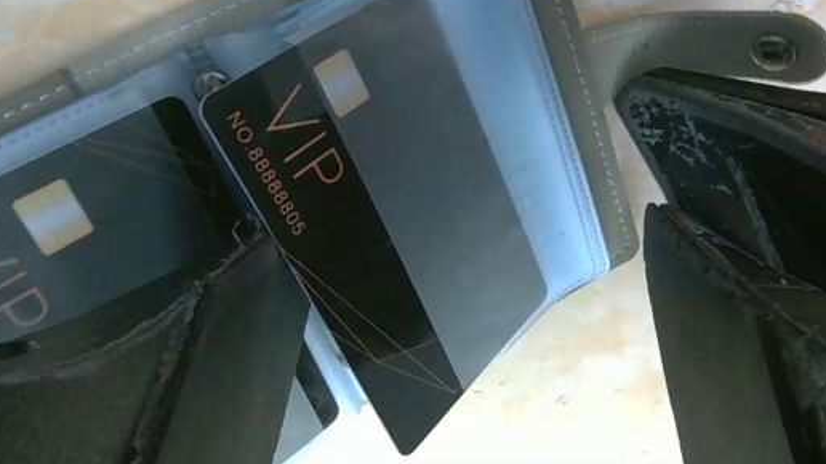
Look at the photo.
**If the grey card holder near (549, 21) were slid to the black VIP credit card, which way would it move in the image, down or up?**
down

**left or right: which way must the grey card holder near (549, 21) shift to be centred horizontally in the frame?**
left

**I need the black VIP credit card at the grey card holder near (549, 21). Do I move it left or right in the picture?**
right

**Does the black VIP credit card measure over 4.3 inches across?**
no

